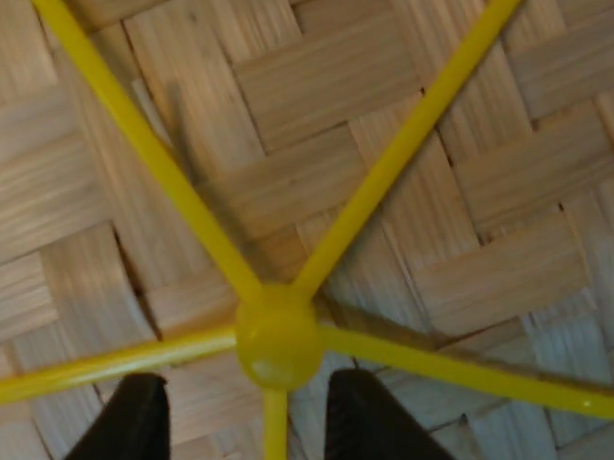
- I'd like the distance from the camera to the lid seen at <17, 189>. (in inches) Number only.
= 5.8
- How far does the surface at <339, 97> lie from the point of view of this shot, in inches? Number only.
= 5.8
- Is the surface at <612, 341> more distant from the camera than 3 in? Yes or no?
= Yes
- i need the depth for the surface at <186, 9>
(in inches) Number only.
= 5.7
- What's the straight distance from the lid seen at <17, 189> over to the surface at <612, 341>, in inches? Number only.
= 4.3
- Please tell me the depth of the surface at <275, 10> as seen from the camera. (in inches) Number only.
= 5.7
